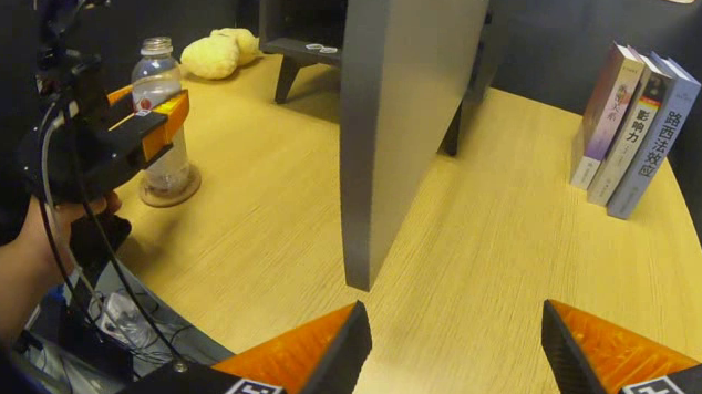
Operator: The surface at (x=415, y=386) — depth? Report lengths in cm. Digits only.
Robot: 26.3
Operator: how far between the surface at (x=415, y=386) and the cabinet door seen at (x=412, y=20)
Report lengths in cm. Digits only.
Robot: 30.1
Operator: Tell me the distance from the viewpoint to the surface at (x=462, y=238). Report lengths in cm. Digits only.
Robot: 39.9
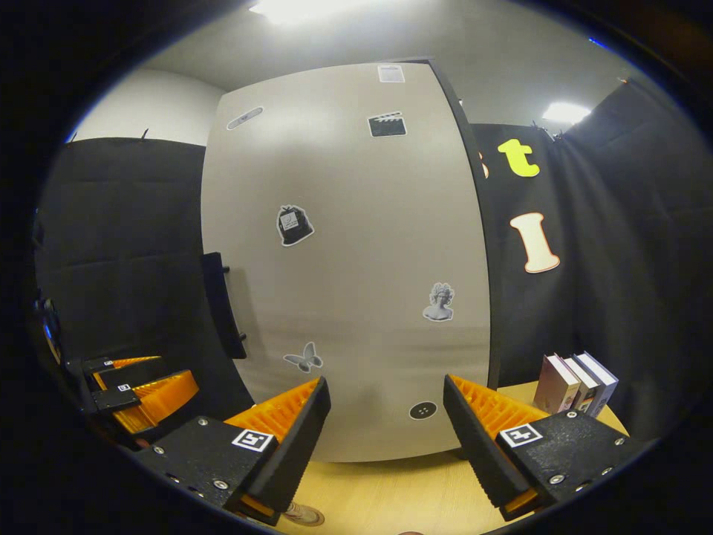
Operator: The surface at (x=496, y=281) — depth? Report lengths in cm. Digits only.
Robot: 25.3
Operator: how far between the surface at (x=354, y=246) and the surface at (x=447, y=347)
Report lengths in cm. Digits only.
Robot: 18.9
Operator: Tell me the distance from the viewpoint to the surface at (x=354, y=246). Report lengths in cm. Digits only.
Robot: 28.2
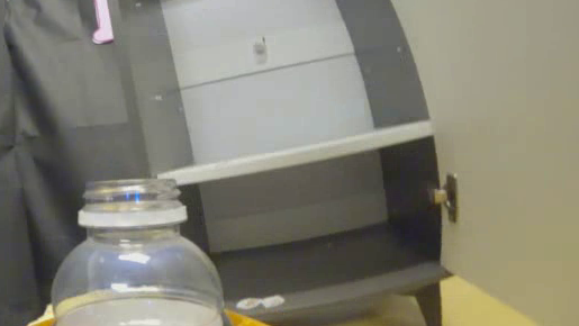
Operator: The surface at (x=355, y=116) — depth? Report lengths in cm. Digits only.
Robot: 73.4
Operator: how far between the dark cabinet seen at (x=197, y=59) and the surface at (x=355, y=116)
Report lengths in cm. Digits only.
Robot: 35.3
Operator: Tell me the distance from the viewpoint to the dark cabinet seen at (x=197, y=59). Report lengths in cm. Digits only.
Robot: 69.4
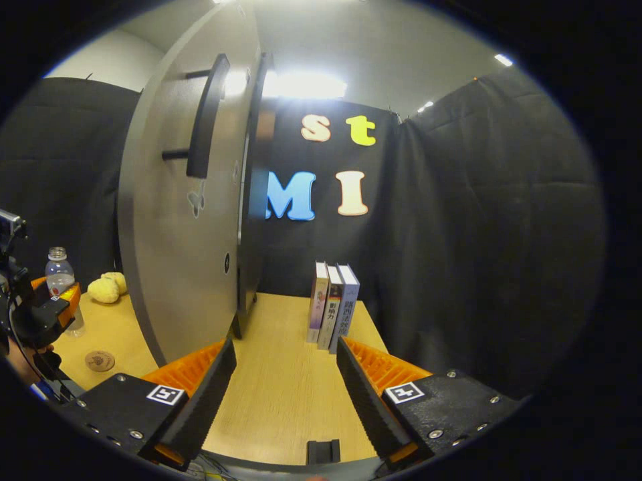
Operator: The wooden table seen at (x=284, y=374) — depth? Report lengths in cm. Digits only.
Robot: 41.0
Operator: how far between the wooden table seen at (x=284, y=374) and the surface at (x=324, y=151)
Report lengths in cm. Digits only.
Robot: 120.5
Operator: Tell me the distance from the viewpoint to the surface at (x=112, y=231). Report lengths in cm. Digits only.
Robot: 73.1
